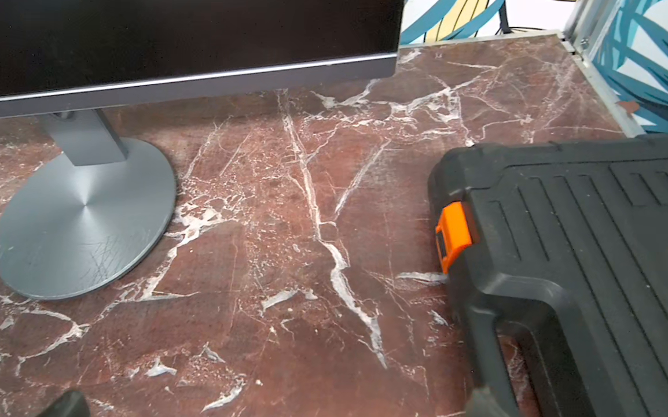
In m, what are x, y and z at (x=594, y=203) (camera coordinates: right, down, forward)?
(0.181, -0.004, 0.309)

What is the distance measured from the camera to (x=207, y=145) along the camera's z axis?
1.492 feet

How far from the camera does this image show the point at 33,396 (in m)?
0.300

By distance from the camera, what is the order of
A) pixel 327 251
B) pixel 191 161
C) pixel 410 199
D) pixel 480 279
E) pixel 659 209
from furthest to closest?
pixel 191 161 > pixel 410 199 > pixel 327 251 > pixel 659 209 > pixel 480 279

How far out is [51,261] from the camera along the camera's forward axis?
35.6 cm

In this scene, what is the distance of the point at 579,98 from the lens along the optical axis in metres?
0.485

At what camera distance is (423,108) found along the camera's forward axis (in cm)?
48.3

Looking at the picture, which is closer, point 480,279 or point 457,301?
point 480,279

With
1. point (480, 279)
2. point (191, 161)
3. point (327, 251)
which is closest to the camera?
point (480, 279)

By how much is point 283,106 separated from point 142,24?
294 millimetres

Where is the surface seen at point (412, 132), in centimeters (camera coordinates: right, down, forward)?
(8.6, -8.3, 46.2)

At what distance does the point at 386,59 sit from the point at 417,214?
0.188 metres

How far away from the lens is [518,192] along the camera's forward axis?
31.5 centimetres

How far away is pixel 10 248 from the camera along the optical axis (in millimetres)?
363

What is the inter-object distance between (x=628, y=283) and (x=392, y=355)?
159 millimetres

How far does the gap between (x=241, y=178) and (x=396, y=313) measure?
0.209 meters

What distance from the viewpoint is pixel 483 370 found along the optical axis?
273mm

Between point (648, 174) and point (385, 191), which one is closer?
point (648, 174)

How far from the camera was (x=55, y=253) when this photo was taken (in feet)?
1.184

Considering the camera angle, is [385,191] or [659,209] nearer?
[659,209]

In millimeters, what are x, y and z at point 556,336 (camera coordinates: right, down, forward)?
(136, 74, 272)

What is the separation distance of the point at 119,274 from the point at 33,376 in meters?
0.102

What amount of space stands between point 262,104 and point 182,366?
308mm
